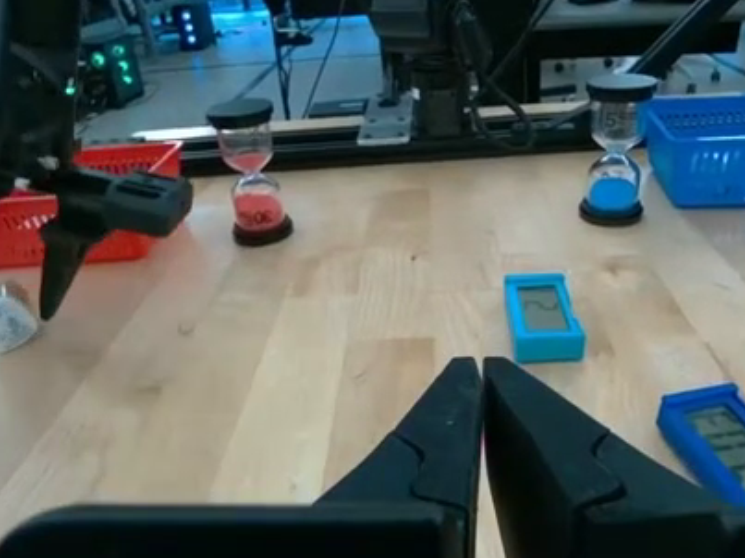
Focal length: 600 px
Jaw opening for the blue clock near (544, 322)? Give it in cm. Leave out the unit. Answer: 3.4
Camera-to-blue clock near (544, 322) range? Give it in cm. Leave out the unit. Answer: 31.6
